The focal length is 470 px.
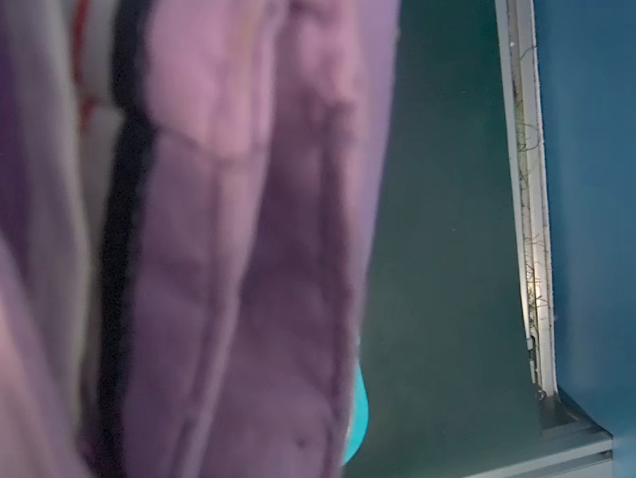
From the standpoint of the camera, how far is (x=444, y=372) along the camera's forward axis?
384 mm

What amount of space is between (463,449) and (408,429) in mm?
53

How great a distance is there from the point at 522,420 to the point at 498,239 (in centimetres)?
14.4

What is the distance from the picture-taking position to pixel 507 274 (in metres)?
0.39

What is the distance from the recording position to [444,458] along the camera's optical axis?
396mm

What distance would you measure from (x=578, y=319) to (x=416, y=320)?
0.543 feet

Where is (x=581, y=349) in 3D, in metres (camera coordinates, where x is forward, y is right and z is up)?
(0.453, 0.220, -0.092)

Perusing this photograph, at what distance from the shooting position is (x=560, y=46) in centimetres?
40.1

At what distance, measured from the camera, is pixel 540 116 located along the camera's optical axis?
427 mm

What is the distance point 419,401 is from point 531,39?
0.27 metres

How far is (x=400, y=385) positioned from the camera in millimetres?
374

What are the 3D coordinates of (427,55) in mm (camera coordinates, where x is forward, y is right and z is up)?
(345, 68, 112)

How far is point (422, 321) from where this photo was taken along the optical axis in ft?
1.22

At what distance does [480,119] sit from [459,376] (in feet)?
0.59

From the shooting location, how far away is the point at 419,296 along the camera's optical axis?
368 millimetres

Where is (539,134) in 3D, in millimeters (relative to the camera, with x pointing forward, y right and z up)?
(431, 172, 76)

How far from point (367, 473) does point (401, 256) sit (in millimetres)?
165

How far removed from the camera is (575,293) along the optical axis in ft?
1.46
